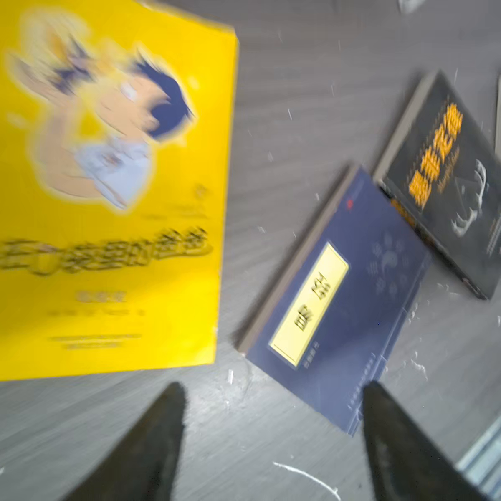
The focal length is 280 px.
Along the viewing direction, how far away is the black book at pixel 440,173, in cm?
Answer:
30.2 cm
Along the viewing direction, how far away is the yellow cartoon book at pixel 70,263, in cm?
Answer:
15.5 cm
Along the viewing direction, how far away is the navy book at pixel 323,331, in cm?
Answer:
23.3 cm
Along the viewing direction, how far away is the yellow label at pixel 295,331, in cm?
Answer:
21.8 cm
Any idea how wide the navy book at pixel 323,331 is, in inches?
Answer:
7.2 in
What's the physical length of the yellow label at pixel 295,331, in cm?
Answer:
9.2 cm
